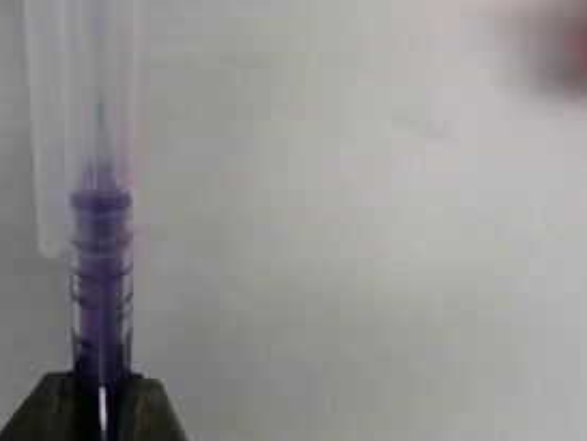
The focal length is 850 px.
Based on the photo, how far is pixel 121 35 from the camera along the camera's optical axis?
14.8cm

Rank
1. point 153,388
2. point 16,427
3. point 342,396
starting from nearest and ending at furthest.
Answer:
point 16,427, point 153,388, point 342,396

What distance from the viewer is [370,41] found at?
0.530 feet

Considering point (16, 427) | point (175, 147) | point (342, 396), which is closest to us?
point (16, 427)

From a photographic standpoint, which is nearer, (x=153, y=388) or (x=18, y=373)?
(x=153, y=388)

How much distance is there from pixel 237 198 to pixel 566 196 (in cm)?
6.9

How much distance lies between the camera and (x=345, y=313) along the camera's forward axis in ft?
0.607

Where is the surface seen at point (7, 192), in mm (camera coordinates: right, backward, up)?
(-53, -153, 6)

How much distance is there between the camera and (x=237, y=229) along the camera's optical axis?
0.170 m

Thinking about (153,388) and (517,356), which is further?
(517,356)

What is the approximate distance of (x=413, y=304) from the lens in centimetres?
18.9

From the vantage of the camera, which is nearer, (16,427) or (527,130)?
(16,427)

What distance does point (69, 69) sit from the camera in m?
0.147

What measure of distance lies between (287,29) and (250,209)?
35 mm

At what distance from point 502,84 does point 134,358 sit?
9.0 centimetres

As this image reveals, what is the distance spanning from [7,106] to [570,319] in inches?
5.22

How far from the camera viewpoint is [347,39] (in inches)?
6.31

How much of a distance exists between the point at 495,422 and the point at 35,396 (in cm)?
12.5

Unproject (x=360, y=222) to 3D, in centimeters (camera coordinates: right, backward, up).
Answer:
(1.3, -17.7, -0.1)

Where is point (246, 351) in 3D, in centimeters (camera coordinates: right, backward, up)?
(-1.0, -18.2, -2.8)

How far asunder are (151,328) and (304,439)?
0.049 meters

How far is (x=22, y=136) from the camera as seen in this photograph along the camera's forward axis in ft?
0.491

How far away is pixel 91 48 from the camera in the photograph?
147 mm
